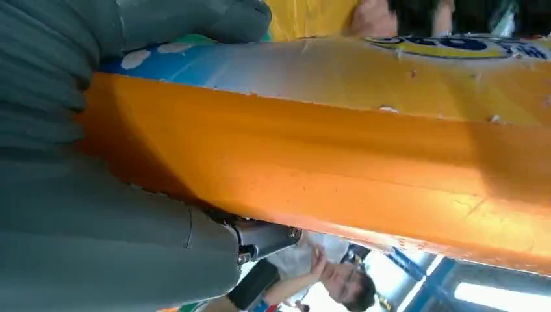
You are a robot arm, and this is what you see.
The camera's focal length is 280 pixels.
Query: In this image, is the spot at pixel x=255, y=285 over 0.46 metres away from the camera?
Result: yes
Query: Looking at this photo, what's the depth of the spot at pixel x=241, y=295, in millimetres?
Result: 1030 millimetres
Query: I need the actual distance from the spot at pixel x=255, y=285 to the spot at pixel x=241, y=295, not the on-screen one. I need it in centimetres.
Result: 6.2 centimetres
